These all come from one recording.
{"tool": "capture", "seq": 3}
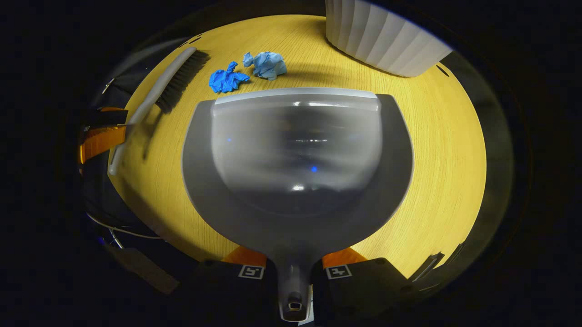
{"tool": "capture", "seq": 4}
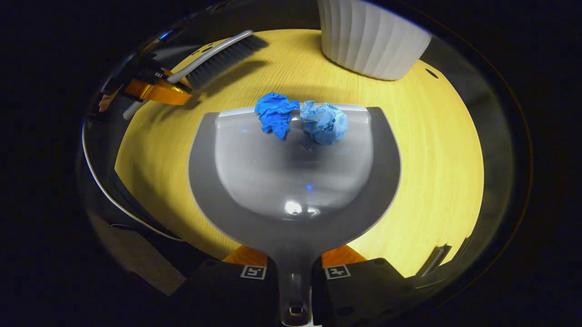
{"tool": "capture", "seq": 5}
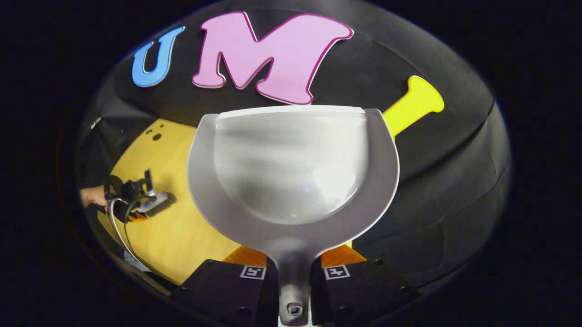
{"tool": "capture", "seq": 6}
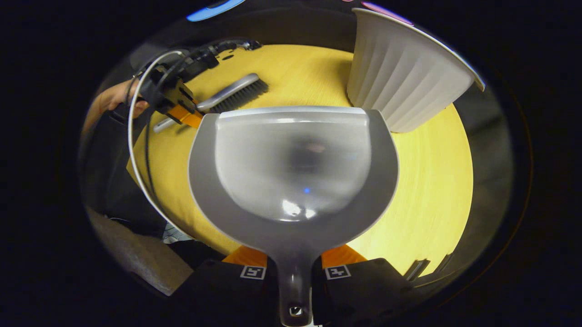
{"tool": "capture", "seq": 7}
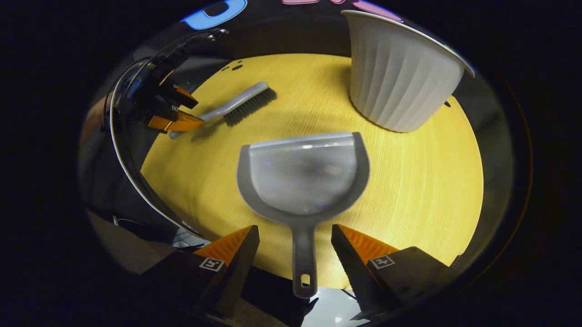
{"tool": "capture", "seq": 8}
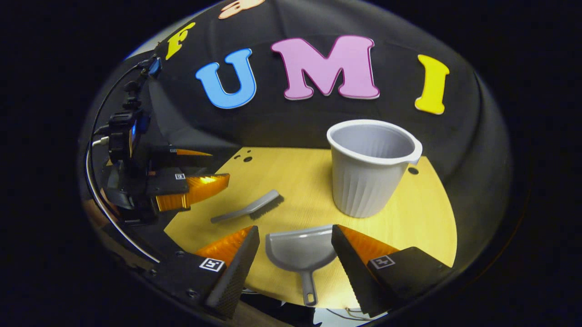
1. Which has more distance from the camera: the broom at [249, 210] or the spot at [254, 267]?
The broom at [249, 210]
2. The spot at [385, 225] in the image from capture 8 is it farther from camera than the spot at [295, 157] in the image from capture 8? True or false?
False
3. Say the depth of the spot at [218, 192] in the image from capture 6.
13.3 cm
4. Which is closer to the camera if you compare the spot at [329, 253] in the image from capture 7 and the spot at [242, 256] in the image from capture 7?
The spot at [242, 256] in the image from capture 7
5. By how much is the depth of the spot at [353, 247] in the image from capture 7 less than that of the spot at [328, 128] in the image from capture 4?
5.2 cm
